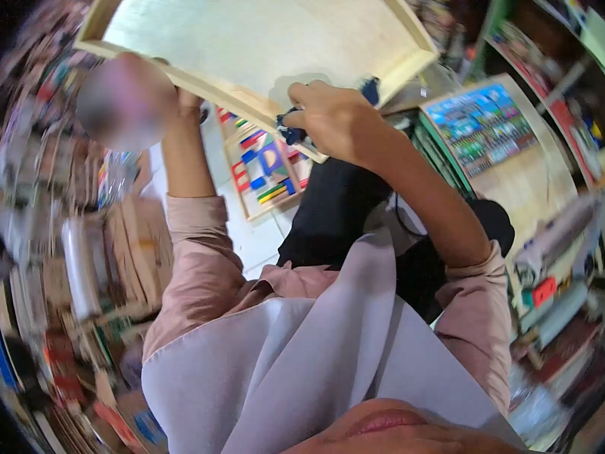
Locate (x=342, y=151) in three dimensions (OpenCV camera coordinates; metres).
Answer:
(0.038, -0.074, 0.216)

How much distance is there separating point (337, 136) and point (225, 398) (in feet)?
0.802

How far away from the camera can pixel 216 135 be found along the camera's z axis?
99.7cm

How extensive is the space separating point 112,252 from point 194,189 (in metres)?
1.199

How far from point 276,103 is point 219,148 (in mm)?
836

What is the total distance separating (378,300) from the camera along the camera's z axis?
23.0cm

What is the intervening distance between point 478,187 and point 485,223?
101 millimetres

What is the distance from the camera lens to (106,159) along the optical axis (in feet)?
3.716

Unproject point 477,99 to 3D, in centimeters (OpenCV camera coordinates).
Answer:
(46.7, -35.1, 42.3)

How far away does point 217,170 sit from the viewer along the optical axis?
3.366 feet

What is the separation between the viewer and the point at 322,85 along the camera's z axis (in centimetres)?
22.0

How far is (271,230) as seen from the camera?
0.920m

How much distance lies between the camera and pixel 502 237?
337 millimetres

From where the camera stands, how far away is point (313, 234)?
0.468 metres

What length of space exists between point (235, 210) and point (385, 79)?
32.91 inches

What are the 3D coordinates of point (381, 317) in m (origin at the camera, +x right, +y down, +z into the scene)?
(0.076, 0.088, 0.205)

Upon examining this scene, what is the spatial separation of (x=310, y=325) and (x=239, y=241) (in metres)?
0.805

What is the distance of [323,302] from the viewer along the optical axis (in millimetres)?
229
